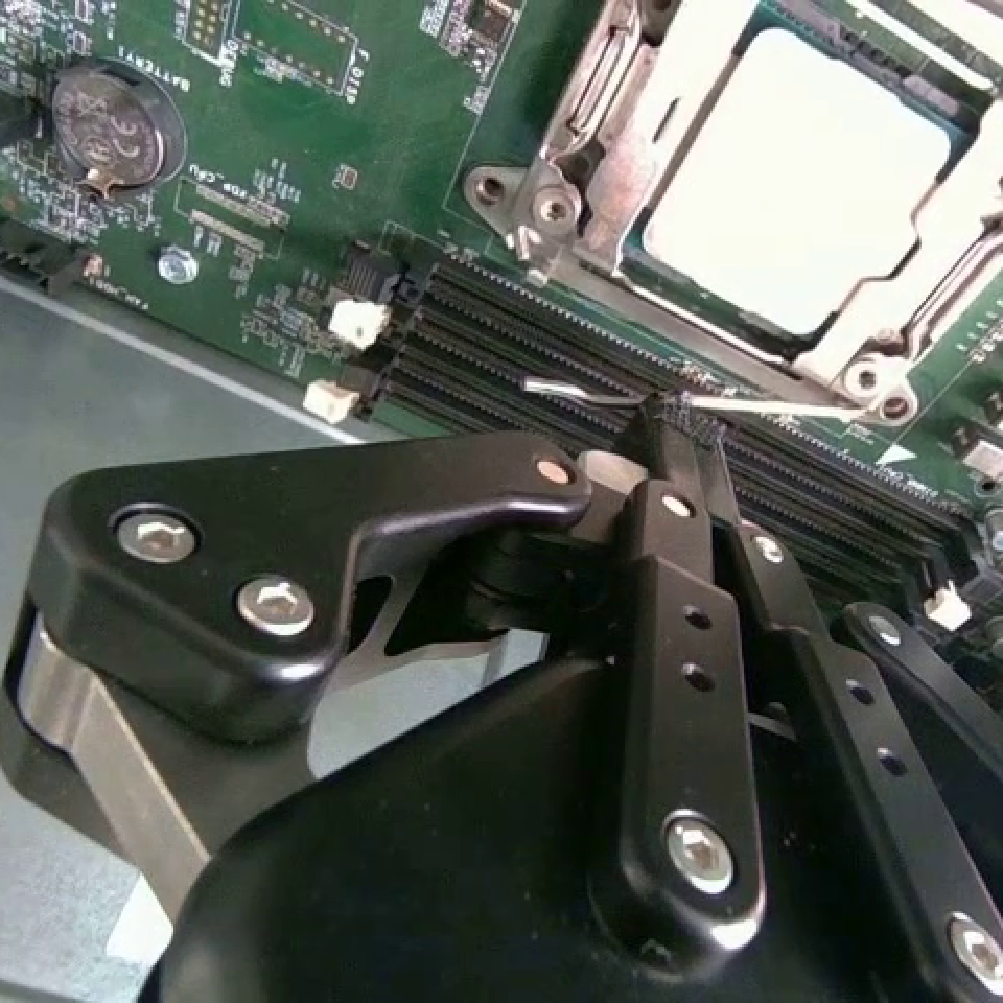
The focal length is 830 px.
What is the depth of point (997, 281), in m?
0.157
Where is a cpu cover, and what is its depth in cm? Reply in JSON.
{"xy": [577, 115], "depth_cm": 14.0}
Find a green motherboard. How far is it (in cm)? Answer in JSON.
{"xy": [255, 232], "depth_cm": 16.6}
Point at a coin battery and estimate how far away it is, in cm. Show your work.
Location: (105, 126)
Edge pixels: (57, 144), (173, 102)
Size in pixels = √((173 − 57)² + (144 − 102)²) = 123 px
Real size ≈ 2.4 cm
Depth = focal length × real size / size in pixels = 830 × 2.4 / 123 = 16.2 cm
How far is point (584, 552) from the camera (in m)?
0.110
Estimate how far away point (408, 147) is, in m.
0.152
